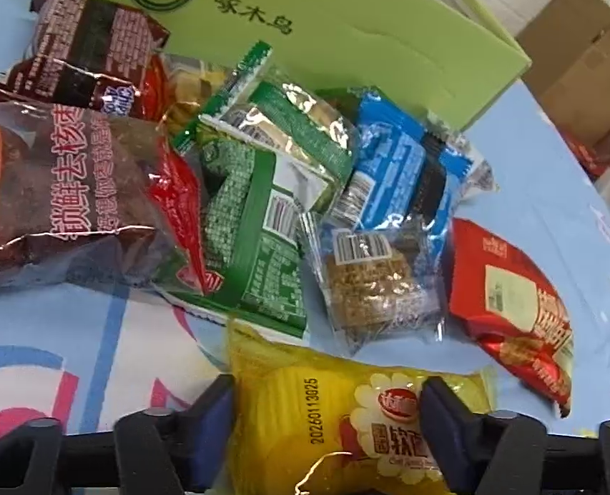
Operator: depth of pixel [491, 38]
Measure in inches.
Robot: approximately 11.7 inches
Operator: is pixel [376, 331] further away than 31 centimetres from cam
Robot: no
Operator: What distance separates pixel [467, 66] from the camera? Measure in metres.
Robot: approximately 0.313 metres
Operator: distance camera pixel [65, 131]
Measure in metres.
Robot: approximately 0.160 metres
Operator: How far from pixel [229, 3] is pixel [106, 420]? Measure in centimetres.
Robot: approximately 20.4 centimetres
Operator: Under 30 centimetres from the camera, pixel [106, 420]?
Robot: yes
